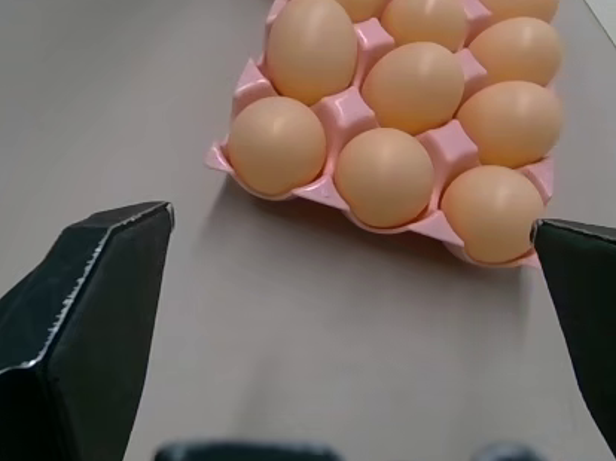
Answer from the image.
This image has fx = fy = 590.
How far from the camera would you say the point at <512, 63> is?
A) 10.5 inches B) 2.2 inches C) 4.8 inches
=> A
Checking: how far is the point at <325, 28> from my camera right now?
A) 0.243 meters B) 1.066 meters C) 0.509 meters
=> A
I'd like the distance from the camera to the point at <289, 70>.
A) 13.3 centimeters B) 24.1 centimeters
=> B
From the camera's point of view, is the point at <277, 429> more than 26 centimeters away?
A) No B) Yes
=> A
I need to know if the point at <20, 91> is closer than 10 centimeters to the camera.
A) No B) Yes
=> A
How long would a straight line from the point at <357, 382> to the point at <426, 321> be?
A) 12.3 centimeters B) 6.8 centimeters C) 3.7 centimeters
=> C
